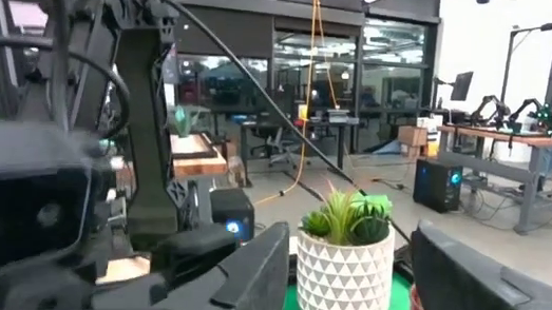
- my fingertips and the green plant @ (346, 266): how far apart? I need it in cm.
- 31.1 cm
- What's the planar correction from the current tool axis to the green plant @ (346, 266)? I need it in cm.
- 1.4 cm right; 18.4 cm down
